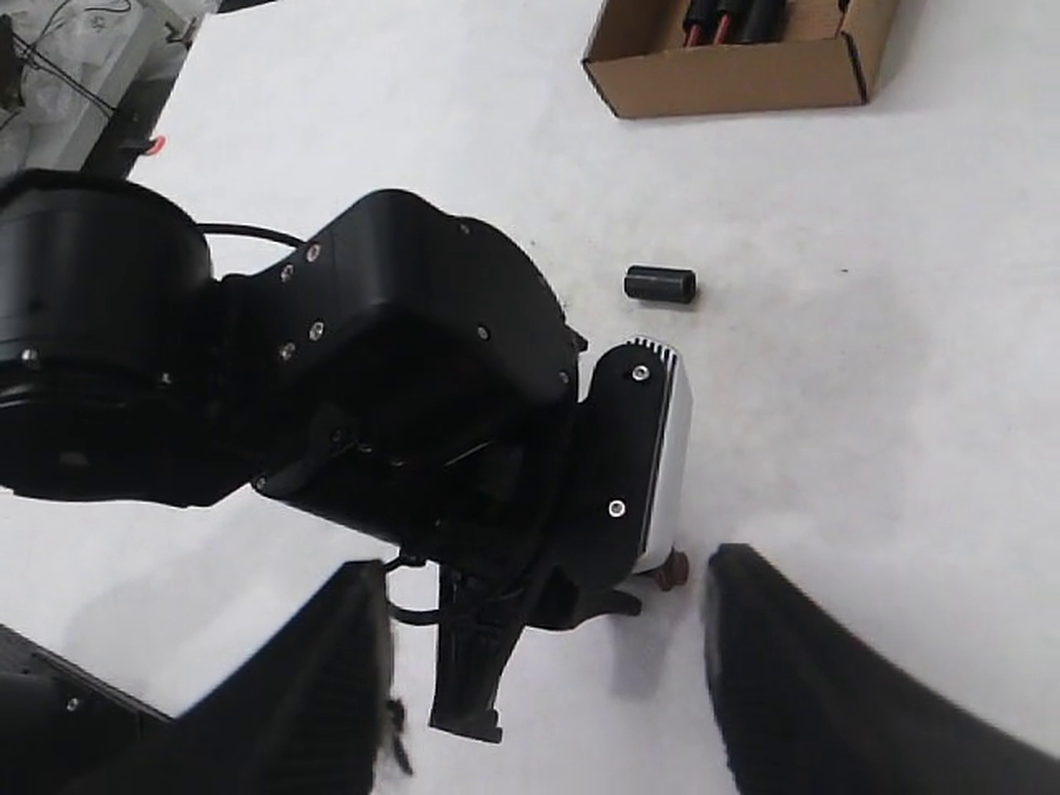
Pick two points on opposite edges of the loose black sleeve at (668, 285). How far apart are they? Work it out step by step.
Physical size: about 3.8 cm
Edge pixels: (624, 281), (697, 288)
Size in pixels = sqrt((697 - 624)^2 + (288 - 281)^2) = 73 px
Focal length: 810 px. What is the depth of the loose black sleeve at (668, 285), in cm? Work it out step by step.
Distance = focal length * physical size / size in pixels = 810 * 3.8 / 73 = 42.2 cm
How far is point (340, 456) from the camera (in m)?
0.225
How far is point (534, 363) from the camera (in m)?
0.220
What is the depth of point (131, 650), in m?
0.531
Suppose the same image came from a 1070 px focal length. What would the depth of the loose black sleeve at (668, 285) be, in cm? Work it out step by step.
Distance = focal length * physical size / size in pixels = 1070 * 3.8 / 73 = 55.7 cm
